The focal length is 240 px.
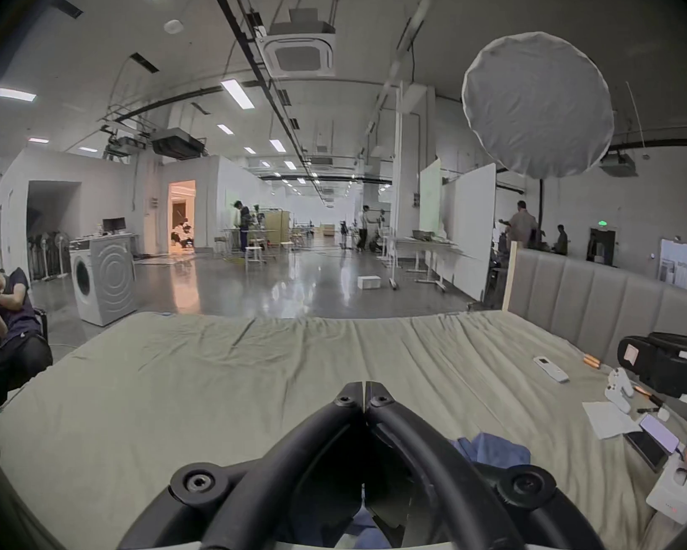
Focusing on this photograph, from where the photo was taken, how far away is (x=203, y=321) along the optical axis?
920 millimetres

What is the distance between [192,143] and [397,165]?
5.85m

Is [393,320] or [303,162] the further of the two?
[303,162]

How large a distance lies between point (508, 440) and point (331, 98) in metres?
7.72

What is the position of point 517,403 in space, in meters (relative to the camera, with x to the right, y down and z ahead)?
(0.430, 0.324, 0.434)

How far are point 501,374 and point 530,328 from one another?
0.48 meters

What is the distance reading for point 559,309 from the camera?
0.73m

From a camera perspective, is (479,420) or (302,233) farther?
(302,233)

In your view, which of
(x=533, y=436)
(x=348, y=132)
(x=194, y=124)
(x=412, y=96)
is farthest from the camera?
(x=348, y=132)

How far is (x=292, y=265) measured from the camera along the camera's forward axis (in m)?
5.01

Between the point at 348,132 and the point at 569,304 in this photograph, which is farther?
the point at 348,132

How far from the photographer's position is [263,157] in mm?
7169

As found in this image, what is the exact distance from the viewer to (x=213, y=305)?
2.58 m

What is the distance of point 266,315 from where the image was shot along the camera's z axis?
2401 mm

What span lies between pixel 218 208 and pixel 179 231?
155.6cm

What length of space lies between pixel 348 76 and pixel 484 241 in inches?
216.00

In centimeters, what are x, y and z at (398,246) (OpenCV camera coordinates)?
(81.8, -43.5, 350.6)

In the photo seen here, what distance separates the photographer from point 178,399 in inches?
17.34

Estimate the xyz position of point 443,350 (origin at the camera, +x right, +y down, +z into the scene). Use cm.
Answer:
(33.7, 25.8, 73.6)

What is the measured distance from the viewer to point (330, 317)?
7.824ft

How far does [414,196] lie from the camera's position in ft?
18.68

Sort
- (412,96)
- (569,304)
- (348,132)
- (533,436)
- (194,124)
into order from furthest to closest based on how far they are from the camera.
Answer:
(348,132) > (194,124) > (412,96) > (569,304) > (533,436)

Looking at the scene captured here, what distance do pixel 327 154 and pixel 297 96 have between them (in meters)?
2.30
